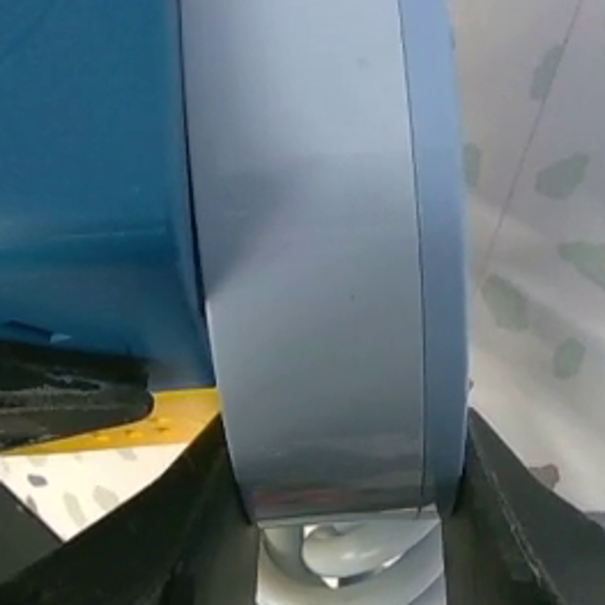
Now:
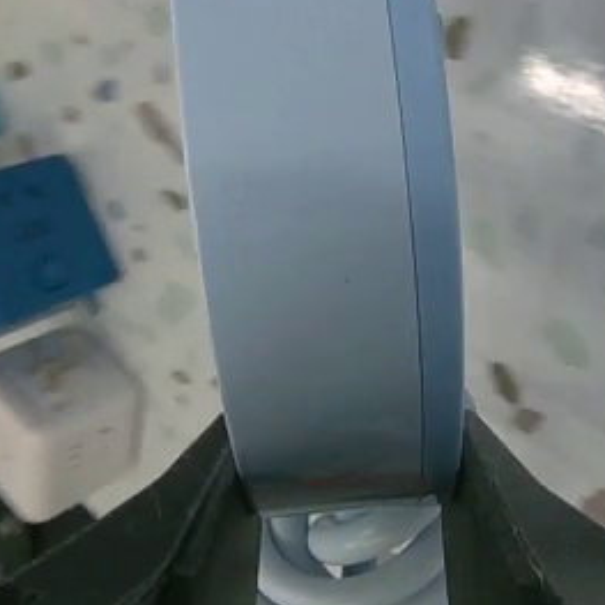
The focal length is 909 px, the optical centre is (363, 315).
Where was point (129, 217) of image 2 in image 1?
hidden
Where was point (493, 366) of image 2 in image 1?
hidden
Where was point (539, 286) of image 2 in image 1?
[478, 237]
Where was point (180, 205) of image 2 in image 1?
hidden
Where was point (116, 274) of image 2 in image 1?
hidden
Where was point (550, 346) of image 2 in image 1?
[487, 305]
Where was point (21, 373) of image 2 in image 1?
out of view
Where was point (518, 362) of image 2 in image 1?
hidden
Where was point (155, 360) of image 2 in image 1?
hidden
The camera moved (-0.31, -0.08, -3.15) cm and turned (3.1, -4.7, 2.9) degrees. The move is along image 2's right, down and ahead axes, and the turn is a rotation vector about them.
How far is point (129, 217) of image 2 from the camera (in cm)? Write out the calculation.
Same point in image 1: hidden, so can't triangulate
Estimated depth ~ 36.4 cm
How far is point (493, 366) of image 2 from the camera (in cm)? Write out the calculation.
Same point in image 1: hidden, so can't triangulate
Estimated depth ~ 26.9 cm
